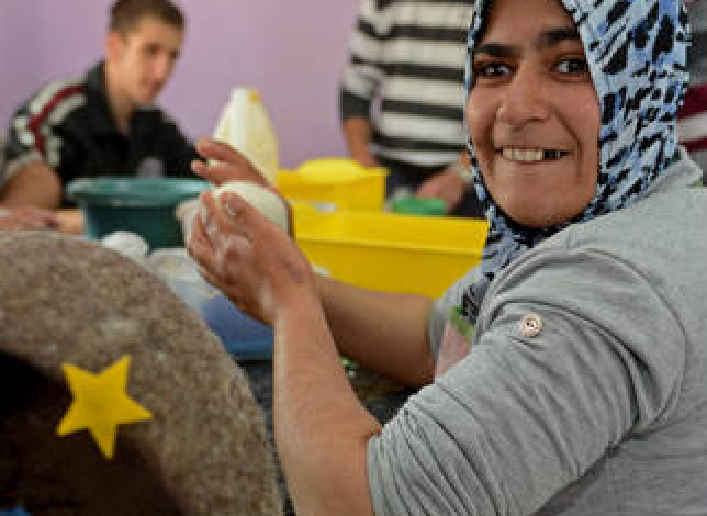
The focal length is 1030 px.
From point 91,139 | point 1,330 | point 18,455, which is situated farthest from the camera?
point 91,139

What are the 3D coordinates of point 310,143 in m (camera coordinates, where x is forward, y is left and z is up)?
(4.06, 0.17, 0.45)

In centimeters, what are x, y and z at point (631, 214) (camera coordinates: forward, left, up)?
(87, -23, 4)

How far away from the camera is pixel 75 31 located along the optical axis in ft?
14.0

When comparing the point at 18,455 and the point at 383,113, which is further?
the point at 383,113

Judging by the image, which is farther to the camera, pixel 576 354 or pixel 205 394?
pixel 576 354

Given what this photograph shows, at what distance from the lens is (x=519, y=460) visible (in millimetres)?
766

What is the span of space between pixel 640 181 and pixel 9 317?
618mm

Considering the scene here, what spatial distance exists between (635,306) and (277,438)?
12.3 inches

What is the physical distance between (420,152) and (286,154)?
95 centimetres

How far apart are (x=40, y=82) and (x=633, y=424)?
395cm

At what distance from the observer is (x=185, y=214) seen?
138cm

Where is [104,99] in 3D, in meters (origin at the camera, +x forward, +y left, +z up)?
(3.06, 0.74, 0.47)

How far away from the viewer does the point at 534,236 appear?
0.97 meters

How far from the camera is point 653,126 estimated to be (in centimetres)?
91

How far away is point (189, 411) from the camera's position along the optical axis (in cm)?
49

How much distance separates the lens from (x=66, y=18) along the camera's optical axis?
4.27 metres

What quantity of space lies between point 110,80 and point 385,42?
0.91m

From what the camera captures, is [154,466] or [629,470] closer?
[154,466]

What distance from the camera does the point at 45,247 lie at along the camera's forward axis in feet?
1.67

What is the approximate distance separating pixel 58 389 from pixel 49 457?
0.04m

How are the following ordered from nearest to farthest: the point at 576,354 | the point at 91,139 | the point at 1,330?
the point at 1,330
the point at 576,354
the point at 91,139

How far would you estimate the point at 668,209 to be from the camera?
2.88 ft
